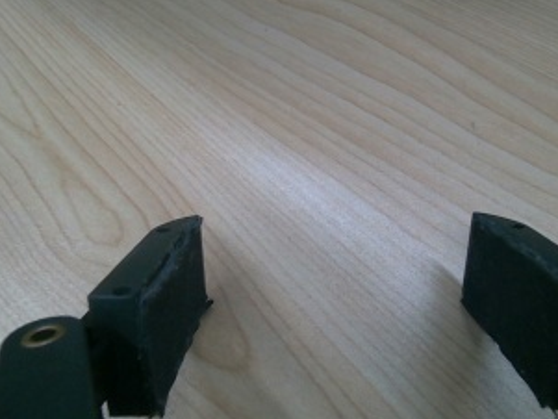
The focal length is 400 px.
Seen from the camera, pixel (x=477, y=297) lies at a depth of 9 cm.
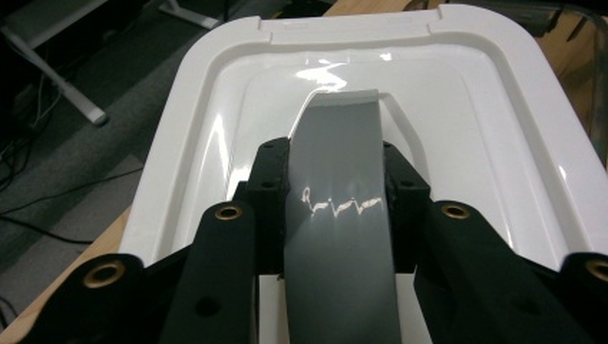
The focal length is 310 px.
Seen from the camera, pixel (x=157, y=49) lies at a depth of 175 cm.
